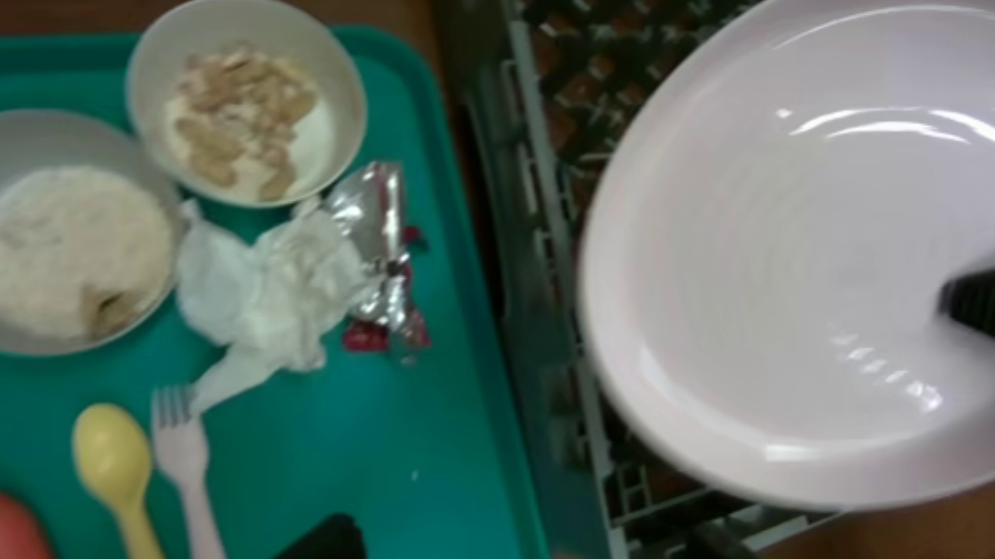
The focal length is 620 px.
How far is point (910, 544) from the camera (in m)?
0.552
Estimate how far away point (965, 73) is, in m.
0.189
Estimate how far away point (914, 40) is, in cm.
18.6
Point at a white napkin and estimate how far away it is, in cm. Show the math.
Pixel: (267, 293)
Edge pixels: (182, 308), (368, 279)
Size in the image = √((368 - 182)² + (308 - 279)²) = 188 px
Real size ≈ 9.6 cm
Distance from the camera = focal length · real size / size in the image = 620 · 9.6 / 188 = 31.7 cm
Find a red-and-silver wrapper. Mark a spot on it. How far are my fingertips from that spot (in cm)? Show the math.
Where the fingertips would meet: pixel (519, 545), depth ≈ 9.5 cm
Red-and-silver wrapper: pixel (364, 202), depth ≈ 36.5 cm
Ahead = object depth - fingertip depth = 36.5 - 9.5 = 27.0 cm
Right of the fingertips ≈ -9.4 cm
Down from the fingertips ≈ -10.7 cm
Total distance = √(ahead² + right² + down²) = √(27.0² + (-9.4)² + (-10.7)²) = 30.5 cm
